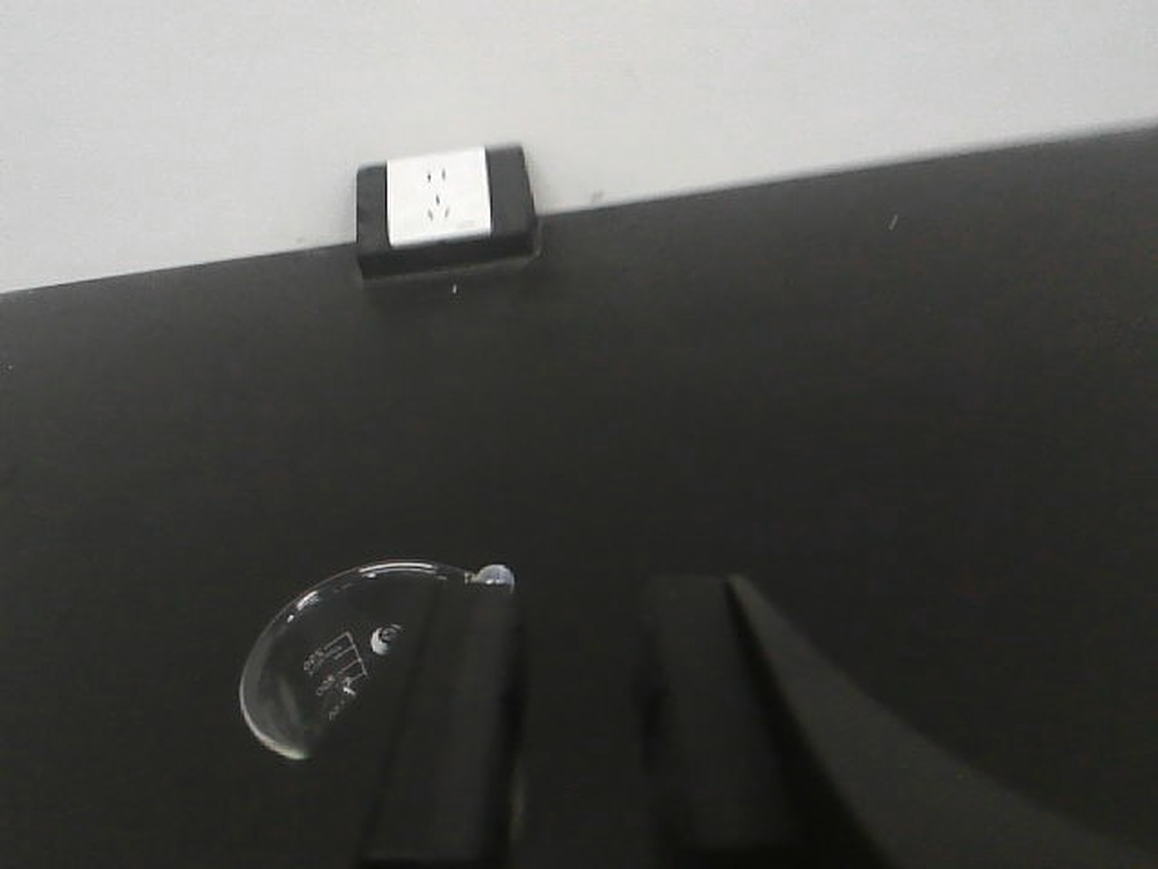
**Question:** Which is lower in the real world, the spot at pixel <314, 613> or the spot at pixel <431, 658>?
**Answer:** It's the spot at pixel <314, 613>.

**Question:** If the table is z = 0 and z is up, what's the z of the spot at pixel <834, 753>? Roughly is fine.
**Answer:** It's 233 millimetres up.

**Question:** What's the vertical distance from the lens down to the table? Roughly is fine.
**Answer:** The camera is at 303 millimetres.

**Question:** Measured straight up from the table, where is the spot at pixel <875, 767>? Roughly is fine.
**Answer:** It's 232 millimetres up.

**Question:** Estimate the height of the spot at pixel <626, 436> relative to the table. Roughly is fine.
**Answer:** It's 0 millimetres up.

